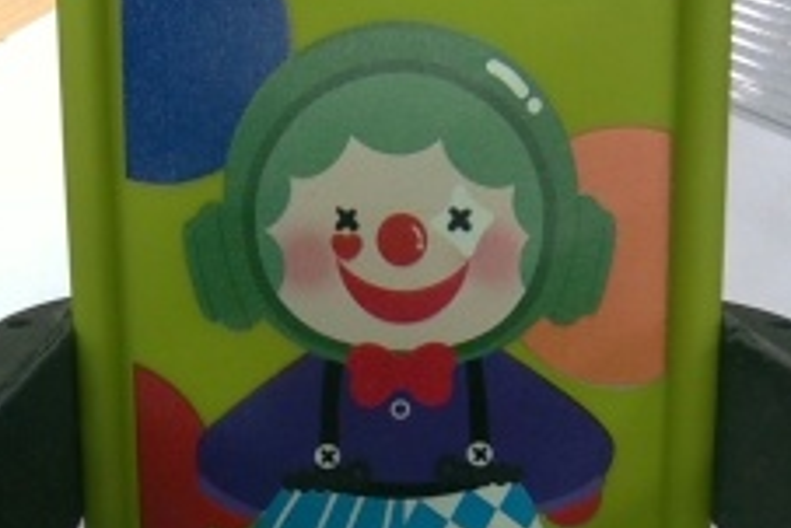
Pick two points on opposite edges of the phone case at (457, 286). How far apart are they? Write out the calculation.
True size ~ 6.6 cm
Edge pixels: (75, 286), (715, 286)
Apparent size = 715 - 75 = 640 px
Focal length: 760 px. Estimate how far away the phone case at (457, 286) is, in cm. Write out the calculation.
Distance from the camera = focal length * true size / apparent size = 760 * 6.6 / 640 = 7.8 cm
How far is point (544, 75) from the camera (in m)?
0.077
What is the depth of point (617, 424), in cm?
8.1
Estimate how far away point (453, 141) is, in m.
0.077
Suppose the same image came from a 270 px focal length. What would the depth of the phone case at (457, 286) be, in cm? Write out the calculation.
Distance from the camera = focal length * true size / apparent size = 270 * 6.6 / 640 = 2.8 cm
